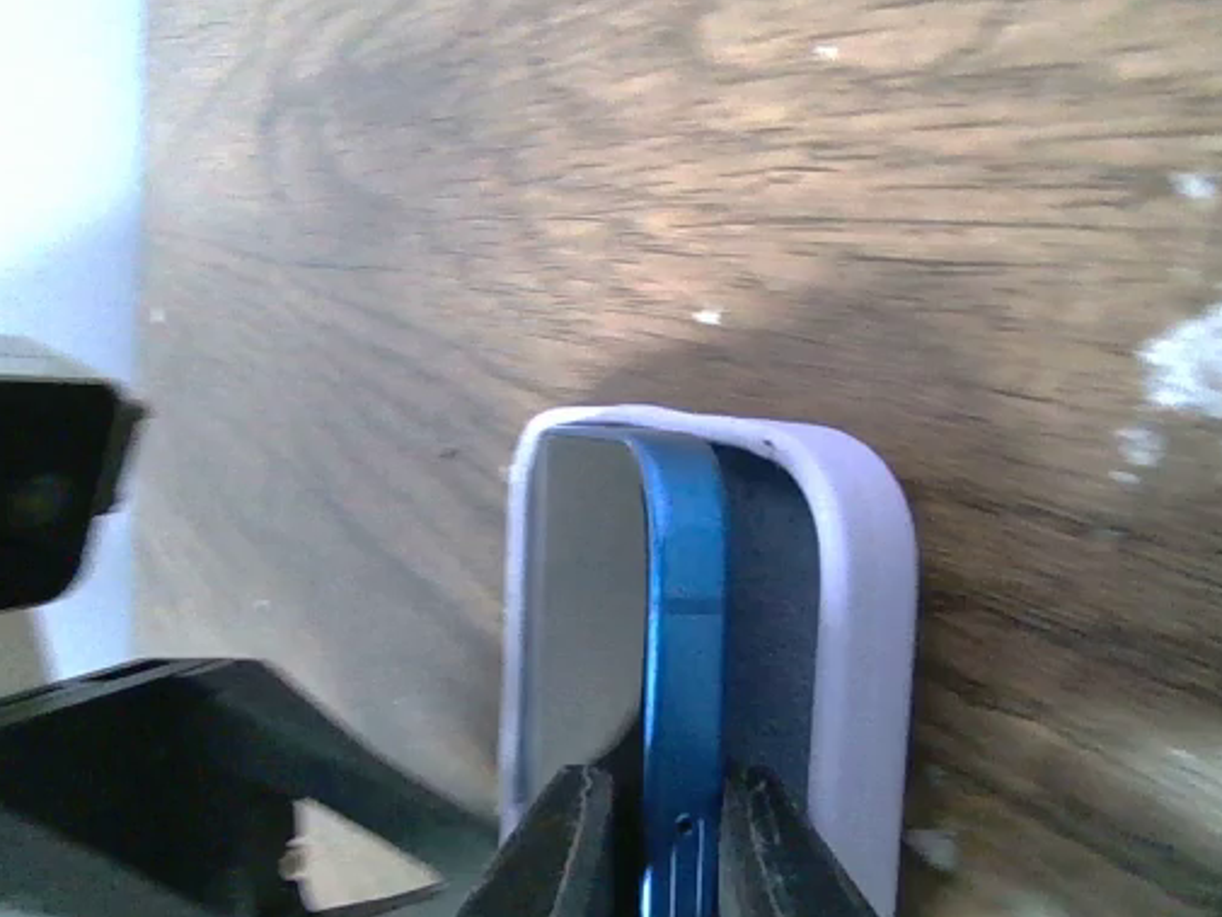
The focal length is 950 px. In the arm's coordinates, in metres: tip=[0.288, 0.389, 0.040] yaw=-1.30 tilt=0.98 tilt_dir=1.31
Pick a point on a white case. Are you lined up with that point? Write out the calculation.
White case: pixel (848, 630)
Spot straight below the gripper: (844, 775)
Error right in the picture ≈ 0.016 m
Error up in the picture ≈ 0.021 m
Picture right, in the arm's axes = (cos(yaw), sin(yaw)) = (cos(-1.30), sin(-1.30)) = (0.267, -0.964)
Picture up, in the arm's axes = (-sin(yaw), cos(yaw)) = (0.964, 0.267)
Move = error right · picture right + error up · picture up = 0.016 · (0.267, -0.964) + 0.021 · (0.964, 0.267) = (0.025, -0.010) m
New position = tip + move = (0.288, 0.389) + (0.025, -0.010) = (0.313, 0.379) m
Distance to move = √(0.025² + (-0.010)²) = 0.027 m
Lined up (within 0.02 m)? 0.027 ≥ 0.02, so no
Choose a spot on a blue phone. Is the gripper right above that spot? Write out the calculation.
Blue phone: pixel (681, 606)
Spot straight below the gripper: (844, 775)
Error right in the picture ≈ 0.011 m, after correcting for the viewing angle (in raw pixels, the point is left of the landing spot)
Error up in the picture ≈ 0.024 m
Picture right, in the arm's axes = (cos(yaw), sin(yaw)) = (cos(-1.30), sin(-1.30)) = (0.267, -0.964)
Picture up, in the arm's axes = (-sin(yaw), cos(yaw)) = (0.964, 0.267)
Move = error right · picture right + error up · picture up = 0.011 · (0.267, -0.964) + 0.024 · (0.964, 0.267) = (0.026, -0.004) m
New position = tip + move = (0.288, 0.389) + (0.026, -0.004) = (0.314, 0.385) m
Distance to move = √(0.026² + (-0.004)²) = 0.026 m
Lined up (within 0.02 m)? 0.026 ≥ 0.02, so no
